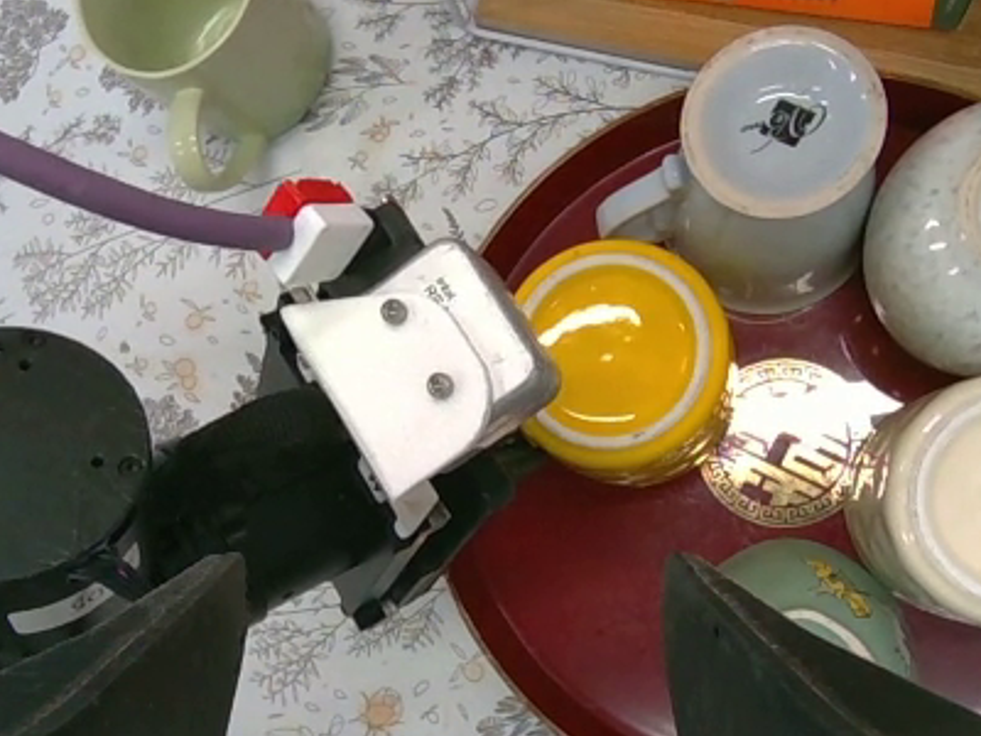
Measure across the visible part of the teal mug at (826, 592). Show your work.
True size ≈ 6.6 cm
Endpoints: (753, 545), (905, 644)
Size in pixels = √((905 - 753)² + (644 - 545)²) = 181 px
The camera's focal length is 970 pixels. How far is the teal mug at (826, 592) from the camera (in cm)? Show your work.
Distance from the camera = focal length · true size / size in pixels = 970 · 6.6 / 181 = 35.4 cm
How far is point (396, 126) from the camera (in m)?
0.462
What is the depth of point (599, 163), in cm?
41.9
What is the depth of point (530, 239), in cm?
43.2
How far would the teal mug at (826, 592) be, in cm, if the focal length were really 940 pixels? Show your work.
Distance from the camera = focal length · true size / size in pixels = 940 · 6.6 / 181 = 34.3 cm
